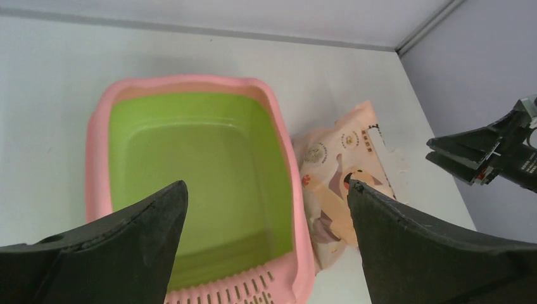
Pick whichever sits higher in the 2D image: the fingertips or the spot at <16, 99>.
The spot at <16, 99>
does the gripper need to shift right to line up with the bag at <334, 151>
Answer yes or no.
Yes
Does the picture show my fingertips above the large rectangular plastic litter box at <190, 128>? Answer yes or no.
No
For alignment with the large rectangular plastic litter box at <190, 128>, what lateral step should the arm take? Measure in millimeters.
Left 144 millimeters
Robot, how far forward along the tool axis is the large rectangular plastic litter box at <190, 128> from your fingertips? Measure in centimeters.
27.7 centimeters
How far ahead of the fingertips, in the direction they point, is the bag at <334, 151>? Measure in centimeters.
23.8 centimeters
